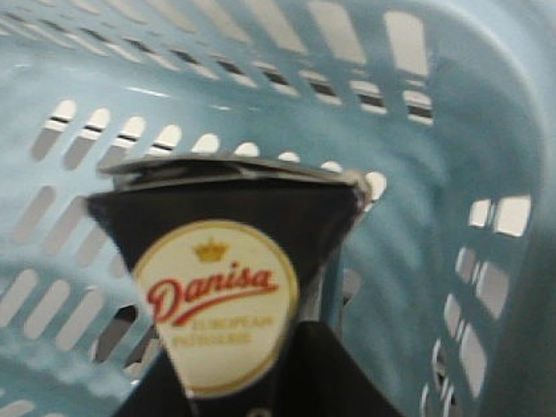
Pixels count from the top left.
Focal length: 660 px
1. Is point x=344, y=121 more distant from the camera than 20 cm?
Yep
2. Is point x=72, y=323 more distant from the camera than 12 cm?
Yep
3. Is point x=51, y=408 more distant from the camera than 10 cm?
Yep
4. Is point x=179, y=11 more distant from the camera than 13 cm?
Yep
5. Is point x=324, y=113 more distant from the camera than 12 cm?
Yep
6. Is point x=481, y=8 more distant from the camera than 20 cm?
Nope
